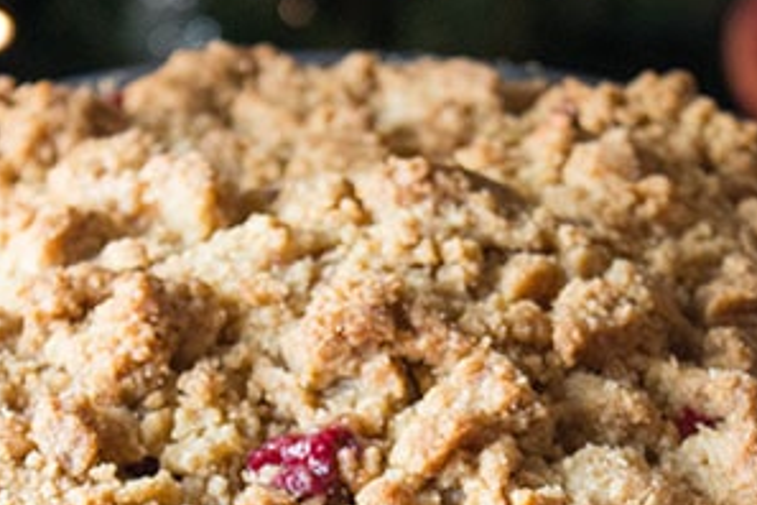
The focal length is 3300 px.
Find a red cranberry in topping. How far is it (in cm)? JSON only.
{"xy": [302, 462], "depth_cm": 59.3}
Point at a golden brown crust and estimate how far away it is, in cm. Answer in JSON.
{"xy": [307, 465], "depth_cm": 59.3}
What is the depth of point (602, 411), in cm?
60.6
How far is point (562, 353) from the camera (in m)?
0.610
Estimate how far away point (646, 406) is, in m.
0.605
